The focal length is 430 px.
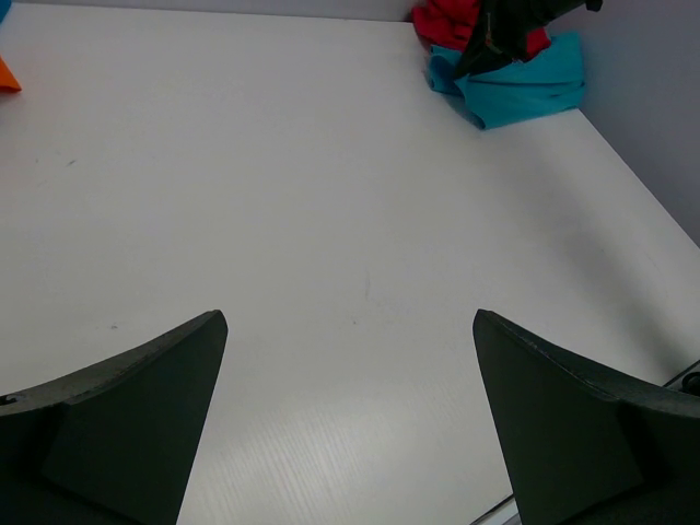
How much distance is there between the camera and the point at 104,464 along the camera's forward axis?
0.257 ft

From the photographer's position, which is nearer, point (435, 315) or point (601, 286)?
point (435, 315)

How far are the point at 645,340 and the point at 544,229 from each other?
18.9 cm

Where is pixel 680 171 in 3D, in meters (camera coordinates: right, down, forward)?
(0.588, -0.176, 0.758)

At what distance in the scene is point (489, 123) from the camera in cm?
67.9

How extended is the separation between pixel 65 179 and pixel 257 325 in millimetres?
234

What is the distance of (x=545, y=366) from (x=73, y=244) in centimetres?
40.7

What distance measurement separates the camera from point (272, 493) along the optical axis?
326 millimetres

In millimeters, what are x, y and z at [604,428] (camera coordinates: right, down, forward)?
(43, 27, 73)

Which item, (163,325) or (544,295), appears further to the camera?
(544,295)

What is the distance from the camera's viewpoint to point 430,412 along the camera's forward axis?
401mm

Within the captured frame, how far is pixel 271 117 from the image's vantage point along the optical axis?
53.8cm

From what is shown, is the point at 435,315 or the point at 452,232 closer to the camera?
the point at 435,315

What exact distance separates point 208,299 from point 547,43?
0.829 metres

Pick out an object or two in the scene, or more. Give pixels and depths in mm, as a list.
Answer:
- red shirt [444, 21]: 780 mm

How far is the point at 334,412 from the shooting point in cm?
37.3

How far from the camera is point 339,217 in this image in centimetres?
48.8

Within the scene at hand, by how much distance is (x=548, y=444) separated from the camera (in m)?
0.094
